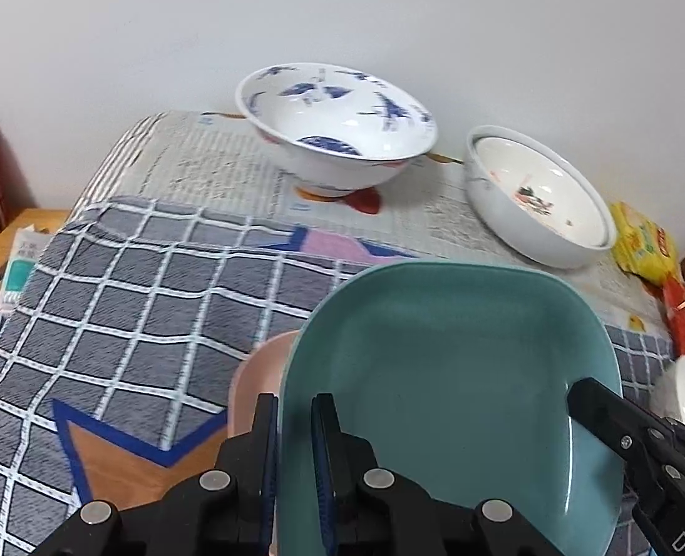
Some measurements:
Input: How far away from the viewer does the spot at pixel <244, 29> sit?
A: 0.344 m
B: 1.390 m
C: 0.872 m
D: 0.548 m
Output: A
Input: Estimate the camera's range to the teal square plate at <449, 392>.
A: 0.259 m
B: 0.143 m
Output: B
Input: How far away does the spot at pixel <240, 102> sit from the point where this was shot?
A: 0.181 m
B: 0.073 m
C: 0.286 m
D: 0.115 m
Output: C
Input: From where this photo was taken, how far away is the pink plate at <258, 373>?
A: 0.390 m
B: 0.720 m
C: 0.211 m
Output: C
Input: What is the true 3D distance from the spot at pixel <198, 414> to the pink plate at <258, 373>?
A: 0.029 m
B: 0.042 m
Output: B
Input: Are the camera and the desk at <149, 311> separated by more than 0.1 m?
A: Yes
B: No
Output: A
Input: Find the distance between the spot at pixel <108, 159> and the camera.
A: 0.331 m
B: 2.649 m
C: 0.662 m
D: 1.325 m
Output: A
Input: How much more distant than the spot at pixel <198, 414> is the spot at pixel <262, 293>?
A: 0.156 m
B: 0.060 m
C: 0.097 m
D: 0.037 m
Output: B
